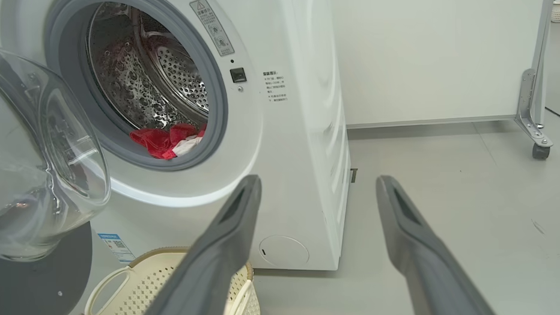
Estimate how far from the lens the spot at (213, 27) is. Answer in a sentence.
The distance from the camera to the spot at (213, 27) is 41.3 centimetres.
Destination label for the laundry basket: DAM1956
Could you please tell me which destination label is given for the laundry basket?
The destination label for the laundry basket is DAM1956.
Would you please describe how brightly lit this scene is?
The scene is brightly and fairly evenly lit.
how far behind pixel (123, 234), depth-wise, is pixel (458, 95)? Answer in a sentence.
Compared with pixel (123, 234), pixel (458, 95) is farther from the lens by 19.7 centimetres.
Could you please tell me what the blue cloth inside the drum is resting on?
The cloth in the drum is actually red and white, not blue, and it rests on the drum's lower front edge.
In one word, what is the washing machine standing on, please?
Floor
